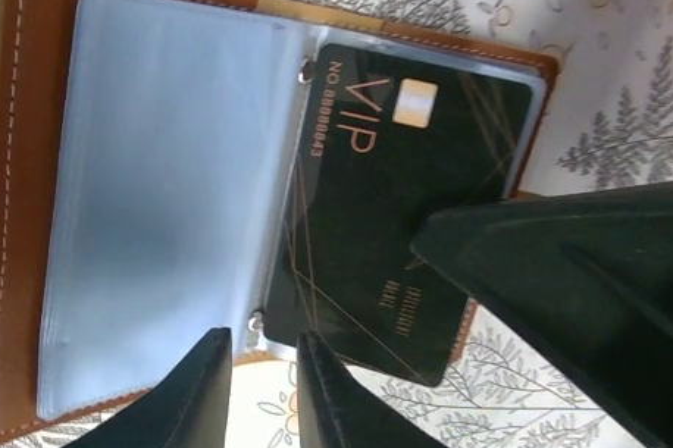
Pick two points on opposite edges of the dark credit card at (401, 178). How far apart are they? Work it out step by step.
Physical size ≈ 8.4 cm
Opposite edges: (358, 364), (428, 64)
Size in pixels = sqrt((428 - 358)^2 + (364 - 64)^2) = 308 px
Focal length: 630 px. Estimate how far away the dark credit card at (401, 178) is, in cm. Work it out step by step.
Distance = focal length * physical size / size in pixels = 630 * 8.4 / 308 = 17.2 cm
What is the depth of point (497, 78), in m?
0.153
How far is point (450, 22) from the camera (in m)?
0.175
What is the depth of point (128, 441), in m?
0.081
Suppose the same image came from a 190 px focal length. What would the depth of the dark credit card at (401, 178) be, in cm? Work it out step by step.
Distance = focal length * physical size / size in pixels = 190 * 8.4 / 308 = 5.2 cm
